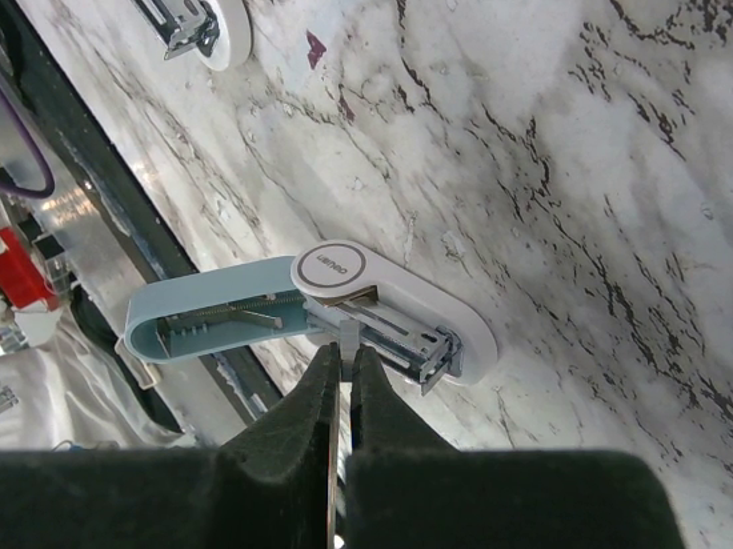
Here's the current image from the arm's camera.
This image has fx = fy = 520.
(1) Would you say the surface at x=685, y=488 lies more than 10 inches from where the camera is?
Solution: No
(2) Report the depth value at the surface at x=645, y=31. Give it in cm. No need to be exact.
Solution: 8 centimetres from the camera.
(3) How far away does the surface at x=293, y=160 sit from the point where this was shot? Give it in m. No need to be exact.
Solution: 0.17 metres.
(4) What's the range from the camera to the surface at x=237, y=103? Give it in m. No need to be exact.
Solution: 0.18 metres, roughly.
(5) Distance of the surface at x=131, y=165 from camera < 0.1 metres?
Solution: No
